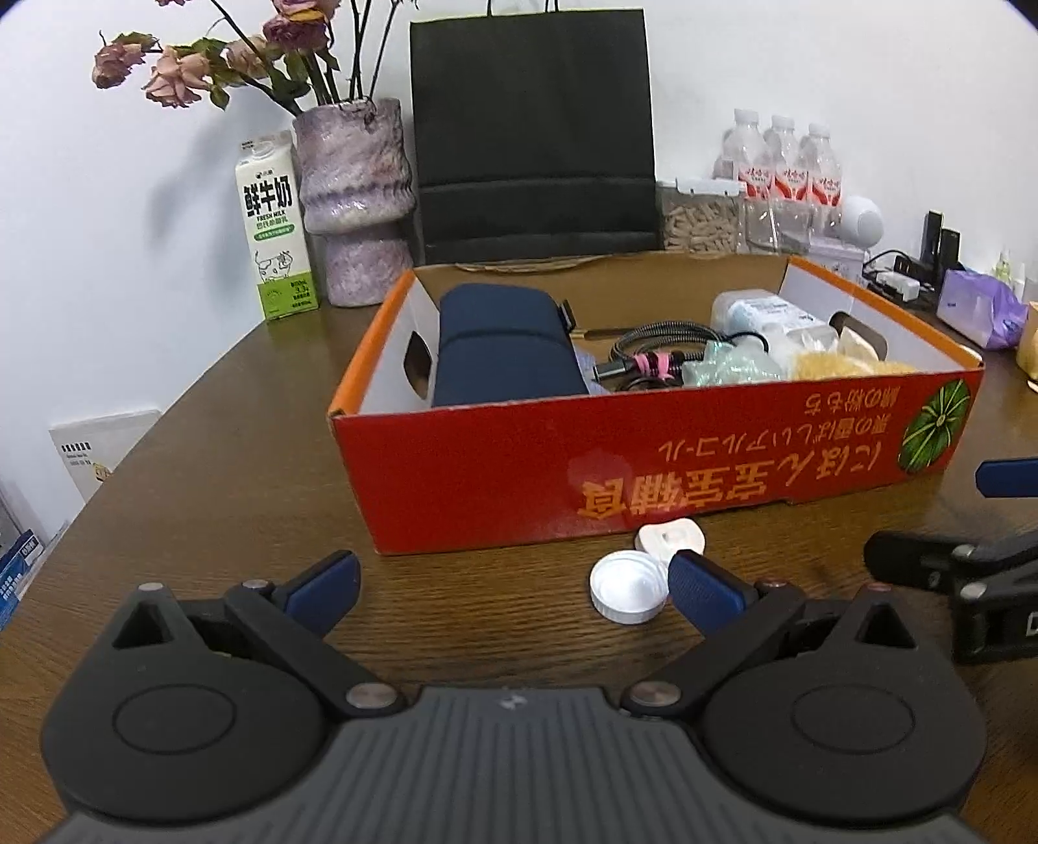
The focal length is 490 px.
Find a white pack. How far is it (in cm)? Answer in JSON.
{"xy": [766, 315], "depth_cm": 30.0}
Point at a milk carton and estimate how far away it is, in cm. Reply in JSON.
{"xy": [276, 228], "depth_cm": 48.8}
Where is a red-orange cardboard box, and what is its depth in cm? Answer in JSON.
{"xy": [649, 468], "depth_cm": 17.8}
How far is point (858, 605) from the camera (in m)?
0.073
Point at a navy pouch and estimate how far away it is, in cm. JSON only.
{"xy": [506, 351], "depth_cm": 22.3}
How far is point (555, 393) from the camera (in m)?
0.207
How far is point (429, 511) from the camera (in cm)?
18.4
